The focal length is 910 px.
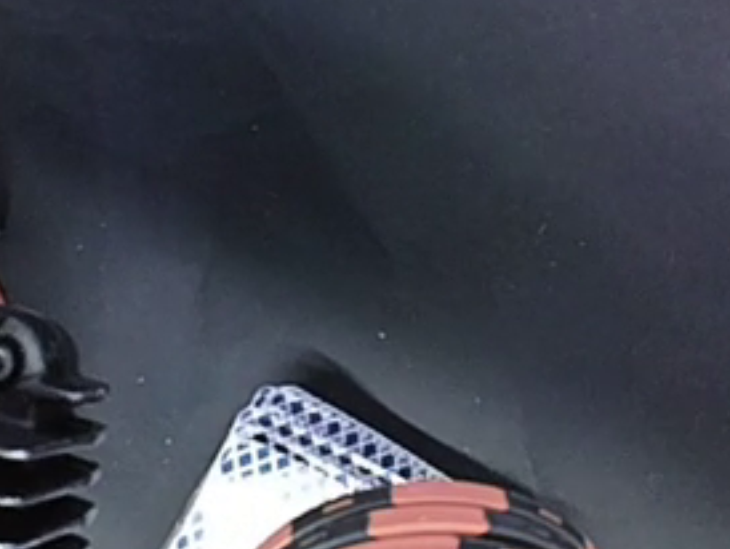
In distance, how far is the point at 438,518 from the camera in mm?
82

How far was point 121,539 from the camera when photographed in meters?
0.199

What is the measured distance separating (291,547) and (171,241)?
0.124 metres

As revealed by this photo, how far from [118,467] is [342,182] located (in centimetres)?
8.2

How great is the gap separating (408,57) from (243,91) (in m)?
0.037

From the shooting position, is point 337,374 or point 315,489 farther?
point 337,374

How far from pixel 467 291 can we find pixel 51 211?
9.7 centimetres

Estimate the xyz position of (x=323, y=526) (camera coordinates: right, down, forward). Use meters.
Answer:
(-0.004, 0.024, 0.084)

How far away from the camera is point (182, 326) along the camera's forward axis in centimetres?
19.7

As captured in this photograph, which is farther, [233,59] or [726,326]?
[233,59]

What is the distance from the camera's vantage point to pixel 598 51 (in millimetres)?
181

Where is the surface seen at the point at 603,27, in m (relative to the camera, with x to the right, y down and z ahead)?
(0.050, -0.051, 0.181)

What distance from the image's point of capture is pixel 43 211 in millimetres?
204

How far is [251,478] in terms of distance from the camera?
0.169 metres

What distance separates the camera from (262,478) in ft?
0.553

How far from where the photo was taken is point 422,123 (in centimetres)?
18.8

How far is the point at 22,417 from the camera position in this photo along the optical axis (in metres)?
0.091

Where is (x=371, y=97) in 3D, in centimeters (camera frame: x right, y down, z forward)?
(0.1, -3.7, 19.0)

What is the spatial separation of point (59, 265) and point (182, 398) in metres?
0.043

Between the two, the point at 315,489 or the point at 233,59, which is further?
the point at 233,59

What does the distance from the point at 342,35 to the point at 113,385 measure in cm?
9.3
